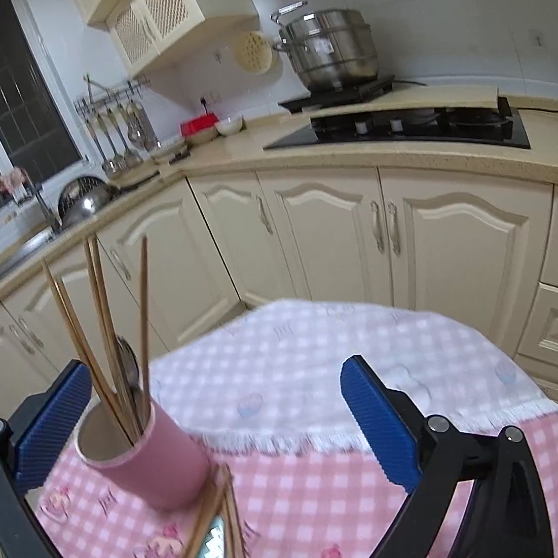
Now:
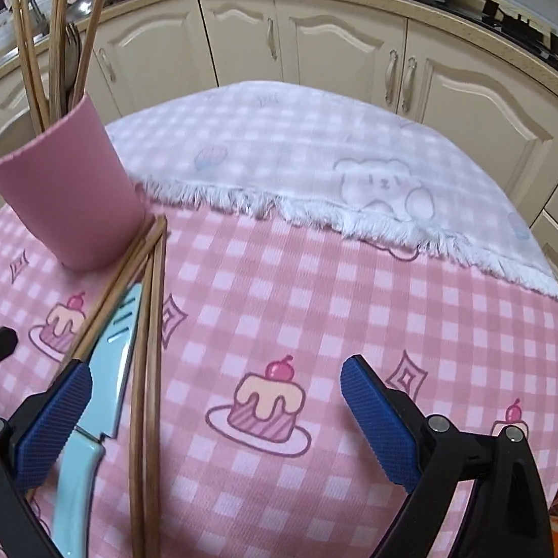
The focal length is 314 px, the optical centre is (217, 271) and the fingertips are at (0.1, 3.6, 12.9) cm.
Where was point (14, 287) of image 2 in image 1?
[109, 519]
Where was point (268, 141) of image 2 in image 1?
[292, 379]
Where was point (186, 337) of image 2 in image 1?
[263, 547]
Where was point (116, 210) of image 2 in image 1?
[192, 472]
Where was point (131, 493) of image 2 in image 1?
out of view
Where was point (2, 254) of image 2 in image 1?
[87, 490]
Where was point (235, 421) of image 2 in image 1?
out of view
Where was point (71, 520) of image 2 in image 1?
out of view
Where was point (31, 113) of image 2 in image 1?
[104, 406]
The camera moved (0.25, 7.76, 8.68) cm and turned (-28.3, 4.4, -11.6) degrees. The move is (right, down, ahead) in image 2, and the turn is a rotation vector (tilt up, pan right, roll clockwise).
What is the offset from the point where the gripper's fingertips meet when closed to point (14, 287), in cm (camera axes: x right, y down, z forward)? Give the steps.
Match in image 1: (109, 519)
Lens distortion: too large to triangulate
Depth ≈ 22.9 cm
Right of the camera ≈ -17.5 cm
Down from the camera ≈ 1.3 cm
Offset = (right, down, depth) - fingertips = (-17.5, 1.3, 22.9) - (0.1, 3.6, 12.9) = (-17.6, -2.3, 10.0) cm
Is that point where the fingertips would close? no
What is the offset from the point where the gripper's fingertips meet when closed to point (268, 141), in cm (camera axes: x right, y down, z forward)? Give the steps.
Match in image 1: (292, 379)
Lens distortion: too large to triangulate
Depth ≈ 25.8 cm
Right of the camera ≈ 4.5 cm
Down from the camera ≈ -11.5 cm
Offset = (right, down, depth) - fingertips = (4.5, -11.5, 25.8) - (0.1, 3.6, 12.9) = (4.4, -15.1, 12.9) cm
Is that point where the fingertips would close? no
